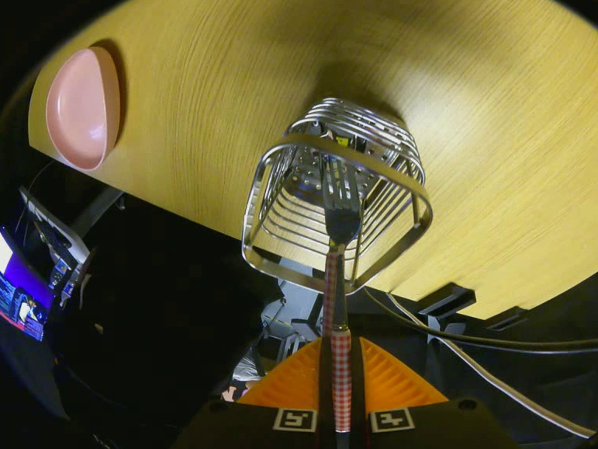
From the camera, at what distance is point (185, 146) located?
0.224 m

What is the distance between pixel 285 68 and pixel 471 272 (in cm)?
30.8

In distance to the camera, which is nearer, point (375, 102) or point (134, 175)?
point (375, 102)

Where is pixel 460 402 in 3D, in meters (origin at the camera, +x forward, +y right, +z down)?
(0.049, 0.049, 0.066)

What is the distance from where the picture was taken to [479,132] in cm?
13.4

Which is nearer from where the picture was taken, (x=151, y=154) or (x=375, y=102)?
(x=375, y=102)

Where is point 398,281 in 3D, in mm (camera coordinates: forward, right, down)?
(301, 126, 84)

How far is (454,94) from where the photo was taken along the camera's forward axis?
0.400 ft

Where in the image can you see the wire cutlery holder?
(291, 142)

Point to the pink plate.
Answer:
(83,108)

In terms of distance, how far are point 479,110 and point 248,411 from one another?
21.9 cm

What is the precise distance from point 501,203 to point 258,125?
21.9cm

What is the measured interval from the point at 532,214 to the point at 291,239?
25.8cm

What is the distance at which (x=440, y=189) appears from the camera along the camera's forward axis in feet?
0.599

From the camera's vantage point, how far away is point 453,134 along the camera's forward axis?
0.144 metres

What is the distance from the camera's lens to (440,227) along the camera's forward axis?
214 mm

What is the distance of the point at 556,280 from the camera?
0.695ft

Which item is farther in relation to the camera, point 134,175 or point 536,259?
point 134,175

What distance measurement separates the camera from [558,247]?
174mm
